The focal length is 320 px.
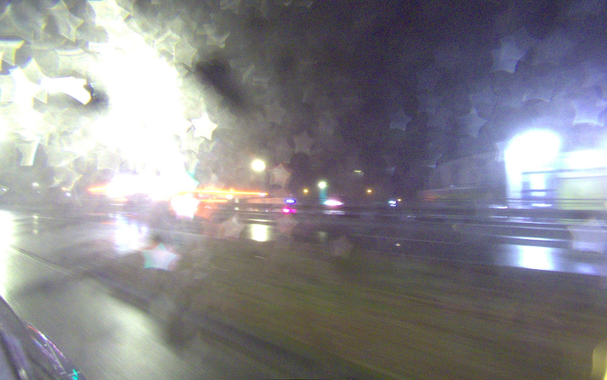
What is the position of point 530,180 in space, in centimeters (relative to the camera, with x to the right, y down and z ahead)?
(1792, -60, 2440)

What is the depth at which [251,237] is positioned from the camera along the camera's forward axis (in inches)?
474

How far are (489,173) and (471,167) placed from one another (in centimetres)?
137

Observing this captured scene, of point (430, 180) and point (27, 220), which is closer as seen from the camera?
point (27, 220)

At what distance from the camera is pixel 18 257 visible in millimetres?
7722

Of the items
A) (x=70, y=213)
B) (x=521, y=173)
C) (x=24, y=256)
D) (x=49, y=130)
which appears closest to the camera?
(x=24, y=256)

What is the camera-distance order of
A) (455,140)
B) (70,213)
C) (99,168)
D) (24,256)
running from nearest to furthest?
1. (24,256)
2. (455,140)
3. (70,213)
4. (99,168)

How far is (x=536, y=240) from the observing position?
10.7 meters

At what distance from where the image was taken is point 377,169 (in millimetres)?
16576

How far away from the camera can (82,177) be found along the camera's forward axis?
34556 millimetres

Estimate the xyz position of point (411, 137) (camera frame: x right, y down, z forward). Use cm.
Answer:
(540, -238, 1514)

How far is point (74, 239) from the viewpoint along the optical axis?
11.2 m

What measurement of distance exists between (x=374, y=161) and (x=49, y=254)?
13881 millimetres

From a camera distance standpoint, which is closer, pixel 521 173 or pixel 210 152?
pixel 210 152

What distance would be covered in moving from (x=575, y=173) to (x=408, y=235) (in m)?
18.6

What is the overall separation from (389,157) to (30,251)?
1520 cm

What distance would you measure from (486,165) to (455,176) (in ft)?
9.11

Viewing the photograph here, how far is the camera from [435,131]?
48.2 ft

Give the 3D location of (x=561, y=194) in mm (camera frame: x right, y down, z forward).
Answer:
(18923, 389, 22669)

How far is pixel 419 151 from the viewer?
1579 centimetres

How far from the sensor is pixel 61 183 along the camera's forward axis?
36.7 metres

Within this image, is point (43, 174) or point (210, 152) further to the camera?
point (43, 174)

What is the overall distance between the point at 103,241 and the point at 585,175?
2880 centimetres
